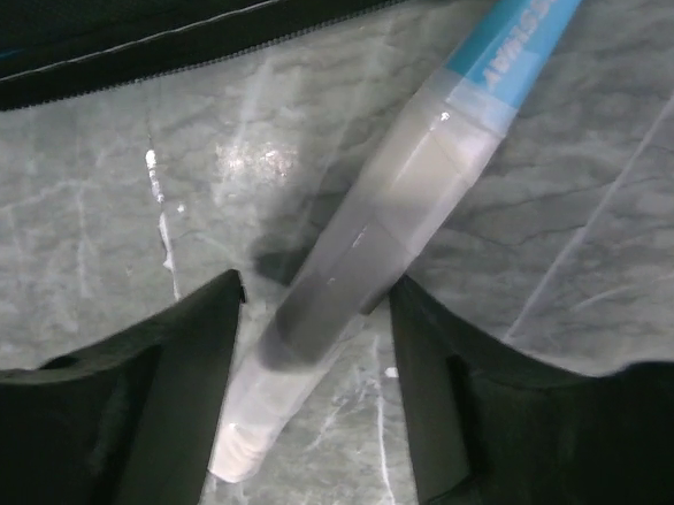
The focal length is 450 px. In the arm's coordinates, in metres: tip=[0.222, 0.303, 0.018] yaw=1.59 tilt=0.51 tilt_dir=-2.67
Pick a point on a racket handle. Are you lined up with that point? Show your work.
Racket handle: at (344, 287)
Spot straight below the gripper: (313, 282)
Gap right in the picture ≈ 0.013 m
Gap up in the picture ≈ 0.010 m
Picture right, in the arm's axes = (cos(yaw), sin(yaw)) = (cos(1.59), sin(1.59)) = (-0.019, 1.000)
Picture up, in the arm's axes = (-sin(yaw), cos(yaw)) = (-1.000, -0.019)
Move = gap right · picture right + gap up · picture up = 0.013 · (-0.019, 1.000) + 0.010 · (-1.000, -0.019) = (-0.010, 0.013) m
Goal = tip + move = (0.222, 0.303) + (-0.010, 0.013) = (0.212, 0.316) m
Length of the move = √((-0.010)² + 0.013²) = 0.016 m
Lined up (within 0.02 m)? 0.016 < 0.02, so yes
